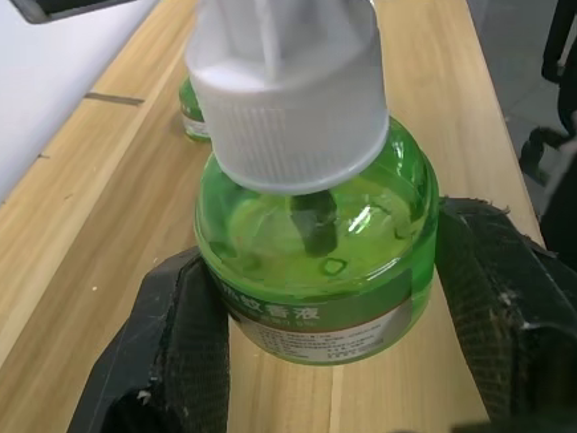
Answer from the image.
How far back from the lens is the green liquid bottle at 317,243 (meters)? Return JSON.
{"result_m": 0.077}
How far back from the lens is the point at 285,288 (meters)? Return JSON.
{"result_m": 0.079}
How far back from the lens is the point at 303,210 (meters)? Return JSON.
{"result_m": 0.076}
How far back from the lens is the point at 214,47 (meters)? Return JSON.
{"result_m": 0.061}
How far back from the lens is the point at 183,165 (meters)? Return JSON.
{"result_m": 0.299}
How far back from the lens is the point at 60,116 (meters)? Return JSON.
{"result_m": 0.341}
